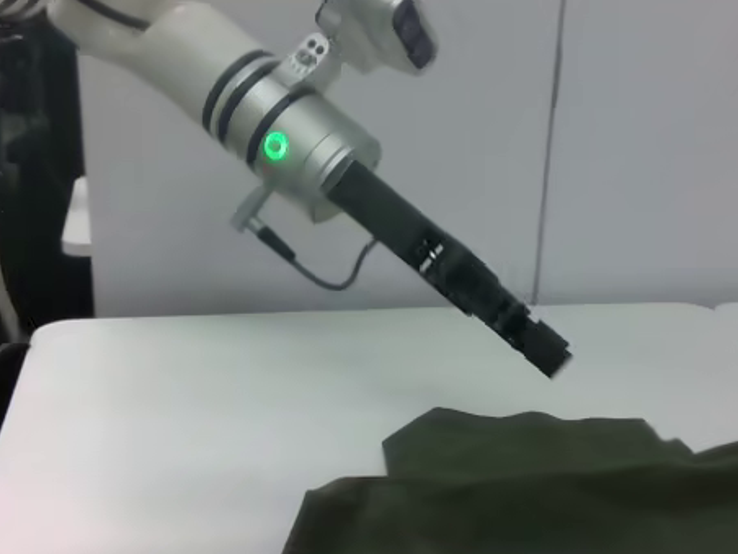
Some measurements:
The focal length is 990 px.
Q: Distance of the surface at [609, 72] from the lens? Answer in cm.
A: 86.6 cm
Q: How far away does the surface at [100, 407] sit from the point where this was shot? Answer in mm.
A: 683 mm
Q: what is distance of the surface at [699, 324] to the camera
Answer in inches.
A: 34.3 in
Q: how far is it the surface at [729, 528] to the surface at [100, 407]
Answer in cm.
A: 41.0 cm
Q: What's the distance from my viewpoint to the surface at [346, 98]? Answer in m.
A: 0.847 m
